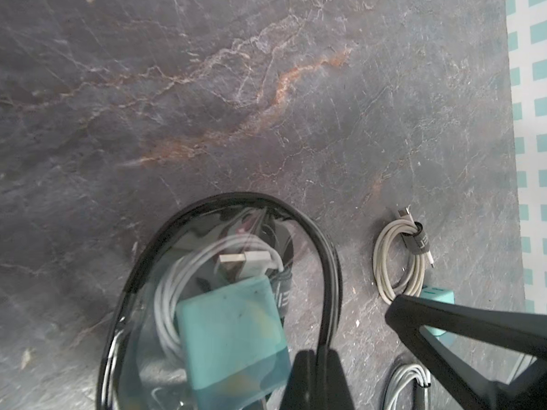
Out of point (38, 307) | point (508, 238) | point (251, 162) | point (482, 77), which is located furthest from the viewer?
point (508, 238)

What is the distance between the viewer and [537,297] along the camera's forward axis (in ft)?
1.774

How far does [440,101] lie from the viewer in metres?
0.323

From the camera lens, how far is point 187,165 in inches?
6.33

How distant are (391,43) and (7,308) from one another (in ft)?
0.988

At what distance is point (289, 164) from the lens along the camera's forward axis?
199 millimetres

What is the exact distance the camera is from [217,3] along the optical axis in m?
0.169

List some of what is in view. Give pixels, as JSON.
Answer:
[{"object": "teal plug adapter", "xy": [230, 342]}, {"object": "coiled white cable", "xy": [173, 303]}, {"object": "black-rimmed clear pouch", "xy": [135, 337]}]

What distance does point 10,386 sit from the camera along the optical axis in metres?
0.126

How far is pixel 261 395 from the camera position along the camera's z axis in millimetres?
134

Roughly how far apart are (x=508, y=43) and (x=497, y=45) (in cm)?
6.2

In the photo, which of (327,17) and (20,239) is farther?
(327,17)

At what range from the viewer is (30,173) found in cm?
12.8

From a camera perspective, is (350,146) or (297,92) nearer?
(297,92)

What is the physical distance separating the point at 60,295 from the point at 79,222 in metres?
0.027

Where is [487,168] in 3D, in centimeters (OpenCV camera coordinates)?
(31.2, -5.0, 41.0)

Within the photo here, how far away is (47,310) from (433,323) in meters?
0.153

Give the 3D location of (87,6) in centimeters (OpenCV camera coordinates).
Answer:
(-7.6, -7.7, 13.6)
